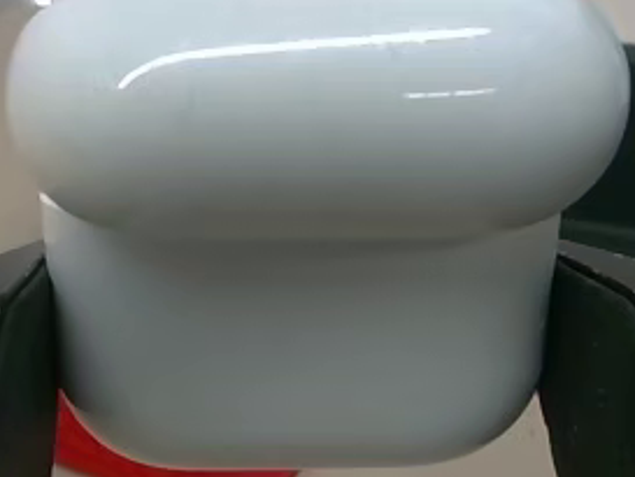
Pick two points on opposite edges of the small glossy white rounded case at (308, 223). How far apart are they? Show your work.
True size ≈ 4.6 cm
Edges: (44, 227), (556, 221)
Size in pixels = √((556 - 44)² + (227 - 221)²) = 512 px
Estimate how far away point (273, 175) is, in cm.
7.4
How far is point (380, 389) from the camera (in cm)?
8.9
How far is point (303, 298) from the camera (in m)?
0.09
